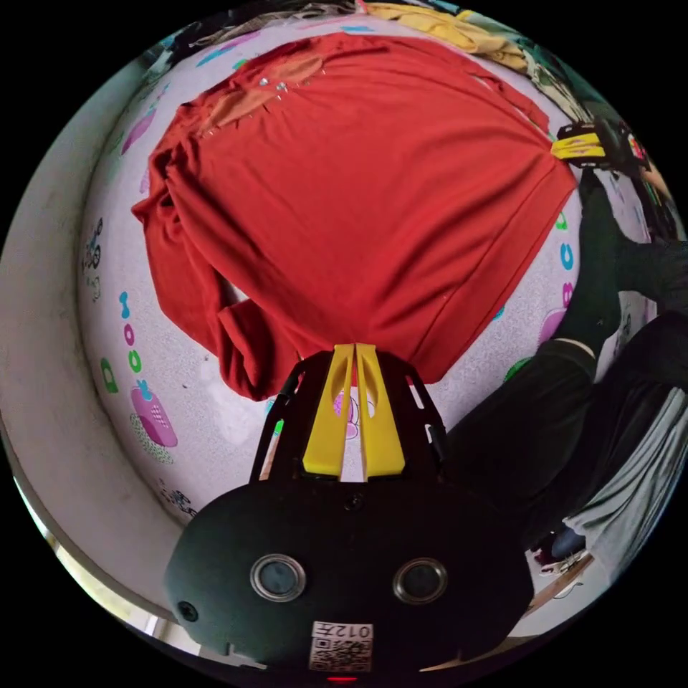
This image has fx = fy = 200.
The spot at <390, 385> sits 93 mm from the camera.
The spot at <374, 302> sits 181 mm from the camera.
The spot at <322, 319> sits 188 mm from the camera.
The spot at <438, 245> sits 165 mm from the camera.
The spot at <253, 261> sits 175 mm from the camera.
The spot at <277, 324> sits 189 mm from the camera.
